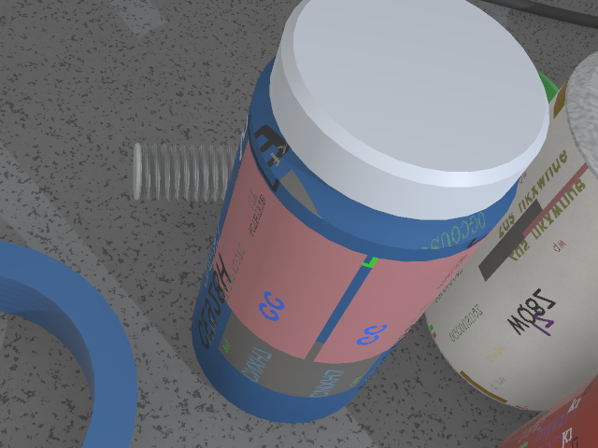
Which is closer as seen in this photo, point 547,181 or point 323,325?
point 323,325

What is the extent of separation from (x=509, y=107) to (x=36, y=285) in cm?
14.5

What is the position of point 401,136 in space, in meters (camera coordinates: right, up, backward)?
(0.019, 0.016, -0.139)

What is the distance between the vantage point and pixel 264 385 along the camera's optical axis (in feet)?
0.706

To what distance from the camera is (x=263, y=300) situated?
0.600 feet

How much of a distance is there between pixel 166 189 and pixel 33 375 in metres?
0.072

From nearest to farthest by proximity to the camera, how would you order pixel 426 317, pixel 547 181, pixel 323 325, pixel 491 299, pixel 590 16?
pixel 323 325 → pixel 547 181 → pixel 491 299 → pixel 426 317 → pixel 590 16

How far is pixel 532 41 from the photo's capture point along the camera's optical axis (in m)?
0.385

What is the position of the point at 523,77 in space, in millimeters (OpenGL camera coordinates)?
(47, 31, -157)

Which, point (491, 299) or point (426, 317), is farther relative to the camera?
point (426, 317)

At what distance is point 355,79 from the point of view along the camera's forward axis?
0.145 m

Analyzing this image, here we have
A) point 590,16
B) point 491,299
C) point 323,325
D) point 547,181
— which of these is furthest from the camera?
point 590,16

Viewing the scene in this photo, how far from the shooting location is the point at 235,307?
19.6 centimetres

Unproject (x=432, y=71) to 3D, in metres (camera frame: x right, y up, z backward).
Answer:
(0.027, 0.031, -0.152)

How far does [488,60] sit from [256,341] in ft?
0.303

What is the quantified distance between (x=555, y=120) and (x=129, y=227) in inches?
5.83

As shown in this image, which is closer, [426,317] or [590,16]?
[426,317]

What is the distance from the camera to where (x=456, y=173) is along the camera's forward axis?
138 mm

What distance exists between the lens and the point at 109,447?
0.201 meters

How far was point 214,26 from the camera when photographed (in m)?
0.335

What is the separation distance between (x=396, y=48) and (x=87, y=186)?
15.6cm

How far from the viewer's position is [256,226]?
6.62 inches

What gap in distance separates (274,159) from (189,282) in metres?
0.117
